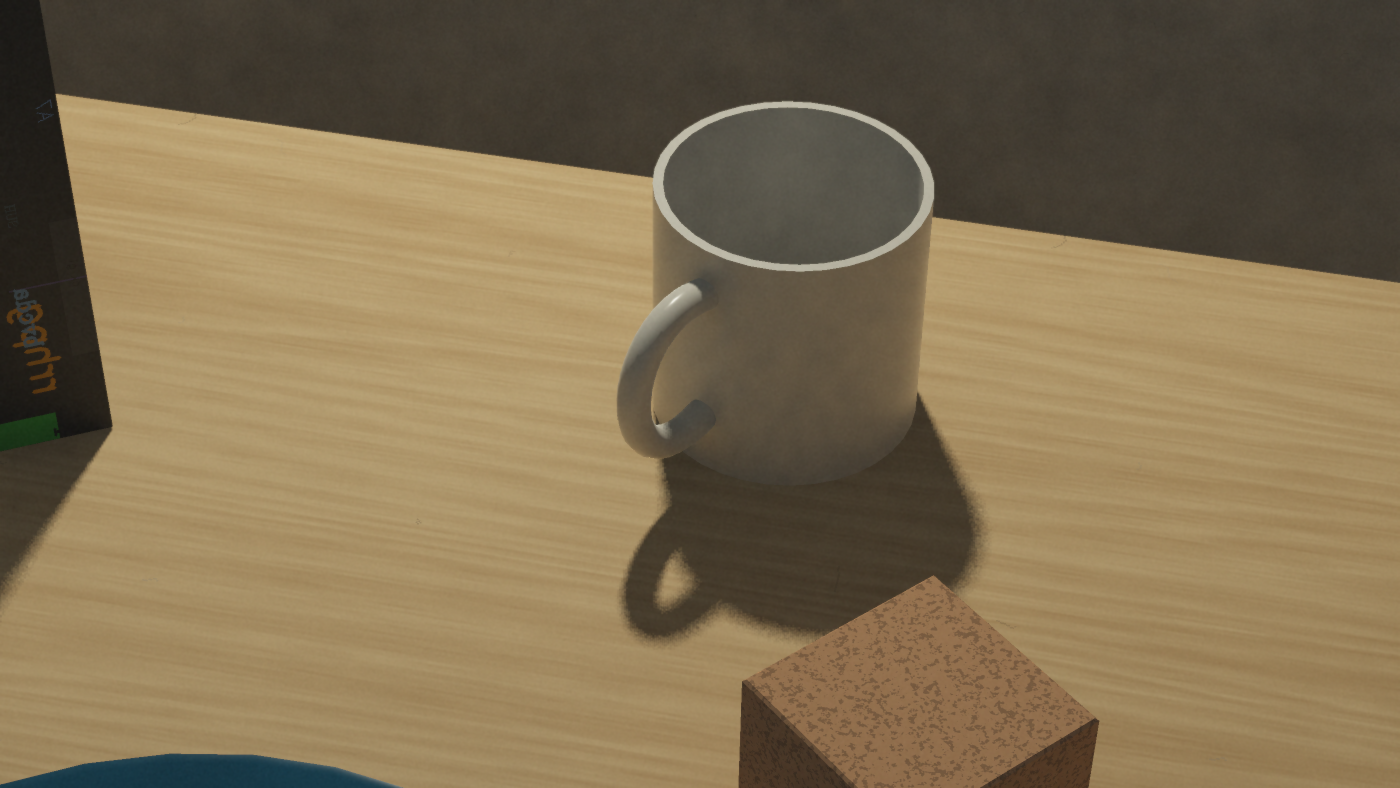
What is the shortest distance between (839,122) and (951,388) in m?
0.093

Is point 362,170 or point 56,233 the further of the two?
point 362,170

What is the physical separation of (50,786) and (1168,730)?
0.299m

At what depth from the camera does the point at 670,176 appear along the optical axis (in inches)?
32.09

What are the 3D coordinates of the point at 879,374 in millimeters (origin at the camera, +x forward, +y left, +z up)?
(808, -53, 6)

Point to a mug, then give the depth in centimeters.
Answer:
[782, 331], 78.5 centimeters

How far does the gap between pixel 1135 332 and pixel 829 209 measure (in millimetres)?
110

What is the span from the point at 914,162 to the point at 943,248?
10.5cm

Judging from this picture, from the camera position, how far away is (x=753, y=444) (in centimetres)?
81.5

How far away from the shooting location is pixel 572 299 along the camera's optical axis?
0.889m

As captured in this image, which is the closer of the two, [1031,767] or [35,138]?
[1031,767]

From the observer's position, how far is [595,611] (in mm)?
784

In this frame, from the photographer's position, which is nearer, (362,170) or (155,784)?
(155,784)

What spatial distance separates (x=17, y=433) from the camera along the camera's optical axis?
0.828 m

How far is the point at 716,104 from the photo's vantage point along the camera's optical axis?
126.1 cm

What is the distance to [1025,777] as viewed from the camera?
2.128ft

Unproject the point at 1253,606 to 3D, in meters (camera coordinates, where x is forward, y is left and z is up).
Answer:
(0.789, -0.159, -0.061)

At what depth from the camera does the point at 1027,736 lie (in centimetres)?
65.1
